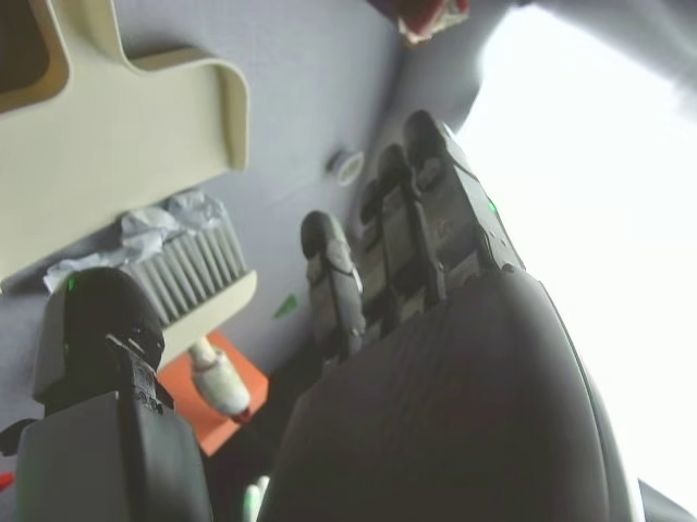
Give me the direct distance from the spot at <338, 104> to the spot at <130, 23>. Answer in cm. -> 21.3cm
Ranking the spot at <339, 125> and the spot at <246, 126> by distance from the camera, which comes out farther? -> the spot at <339, 125>
please estimate depth for the spot at <542, 119>
Answer in cm. -> 35.8cm
Compute the norm of the vector from the spot at <246, 126> to the spot at <86, 42>. Answer in cm. -> 10.4cm
The spot at <339, 125> to the spot at <542, 119>, how far (cm)? -> 21.0cm
Which would the camera see as farther away: the spot at <338, 104> or the spot at <130, 23>? -> the spot at <338, 104>
